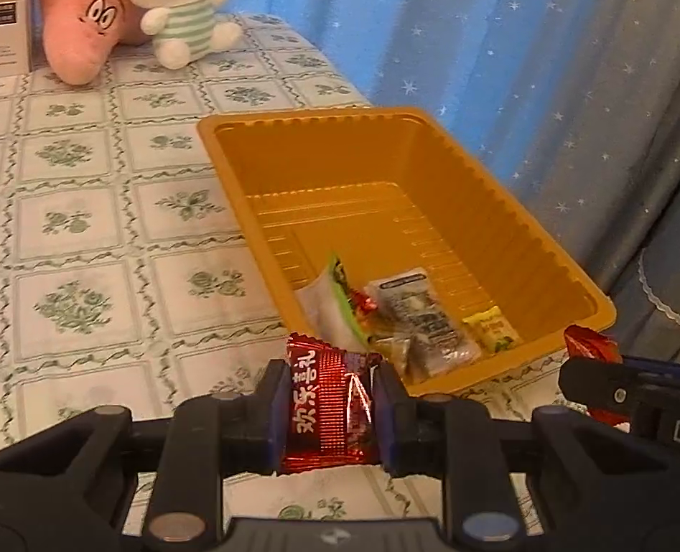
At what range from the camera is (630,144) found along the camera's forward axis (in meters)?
1.060

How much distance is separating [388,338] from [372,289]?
0.050 m

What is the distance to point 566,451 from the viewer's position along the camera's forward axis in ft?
0.264

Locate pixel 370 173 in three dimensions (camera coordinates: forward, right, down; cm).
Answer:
(48.8, 2.8, -9.4)

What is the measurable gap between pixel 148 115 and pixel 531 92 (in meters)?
0.869

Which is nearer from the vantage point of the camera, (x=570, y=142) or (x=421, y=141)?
(x=421, y=141)

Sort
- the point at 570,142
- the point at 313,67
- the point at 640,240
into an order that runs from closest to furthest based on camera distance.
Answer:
the point at 313,67
the point at 570,142
the point at 640,240

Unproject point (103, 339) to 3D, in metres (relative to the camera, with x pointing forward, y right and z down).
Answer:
(0.317, -0.150, 0.042)

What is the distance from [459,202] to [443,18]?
23.12 inches

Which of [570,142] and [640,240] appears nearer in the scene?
[570,142]

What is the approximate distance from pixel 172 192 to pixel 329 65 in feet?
1.105

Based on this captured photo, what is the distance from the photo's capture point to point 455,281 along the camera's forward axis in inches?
16.75

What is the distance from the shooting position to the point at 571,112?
108.7 cm

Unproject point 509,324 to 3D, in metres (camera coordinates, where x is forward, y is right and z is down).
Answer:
(0.400, 0.130, 0.038)

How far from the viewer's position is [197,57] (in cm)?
59.4

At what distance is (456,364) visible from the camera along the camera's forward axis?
13.31 inches

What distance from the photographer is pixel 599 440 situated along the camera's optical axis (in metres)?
0.083

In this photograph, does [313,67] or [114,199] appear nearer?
[114,199]

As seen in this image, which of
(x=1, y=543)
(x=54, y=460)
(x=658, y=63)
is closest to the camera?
(x=1, y=543)

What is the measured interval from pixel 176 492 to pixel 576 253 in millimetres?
1372

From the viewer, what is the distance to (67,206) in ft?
1.275

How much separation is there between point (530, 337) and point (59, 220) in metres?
0.372

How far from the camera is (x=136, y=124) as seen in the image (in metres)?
0.483
